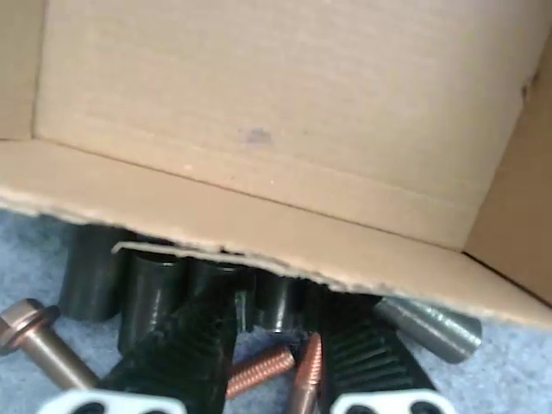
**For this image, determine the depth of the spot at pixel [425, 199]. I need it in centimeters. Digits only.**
11.5

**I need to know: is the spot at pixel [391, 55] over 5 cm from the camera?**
Yes

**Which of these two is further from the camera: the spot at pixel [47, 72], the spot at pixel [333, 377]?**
spot at pixel [47, 72]

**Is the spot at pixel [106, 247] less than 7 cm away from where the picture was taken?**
No

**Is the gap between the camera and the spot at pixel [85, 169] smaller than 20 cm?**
Yes

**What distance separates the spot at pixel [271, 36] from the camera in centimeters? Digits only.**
10.6

